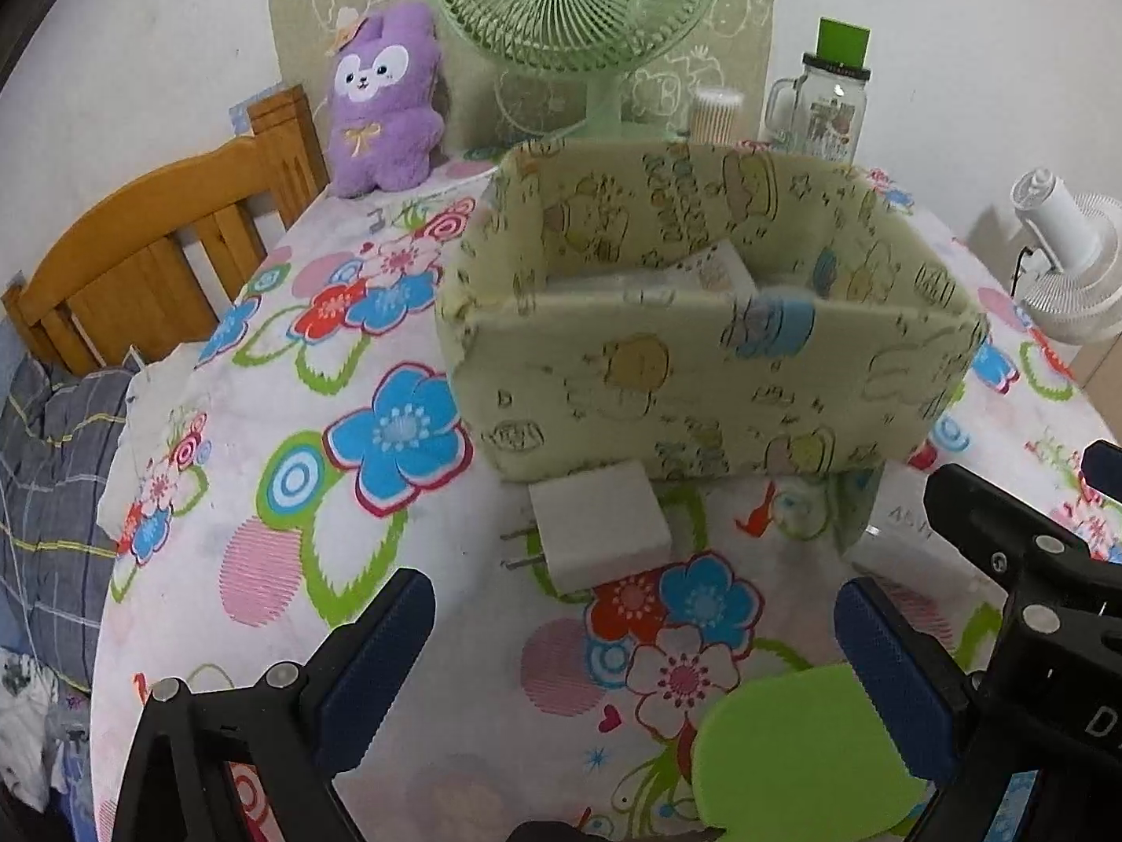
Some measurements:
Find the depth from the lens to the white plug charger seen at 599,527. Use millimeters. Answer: 170
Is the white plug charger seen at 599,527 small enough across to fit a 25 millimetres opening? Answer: no
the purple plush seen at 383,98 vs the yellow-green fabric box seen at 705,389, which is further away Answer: purple plush
